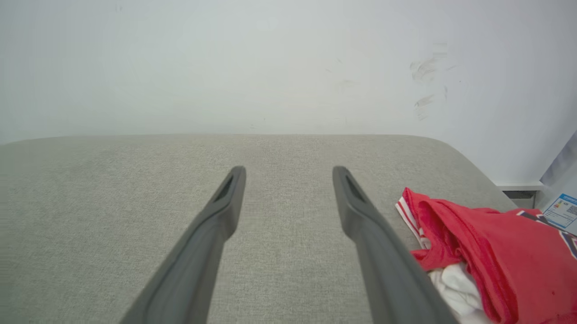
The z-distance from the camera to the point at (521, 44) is 50cm.
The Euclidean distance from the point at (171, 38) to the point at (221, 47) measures 12cm.
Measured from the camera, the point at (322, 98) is 60cm away.
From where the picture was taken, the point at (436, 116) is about 61cm away.
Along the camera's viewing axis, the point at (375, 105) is 61cm out.
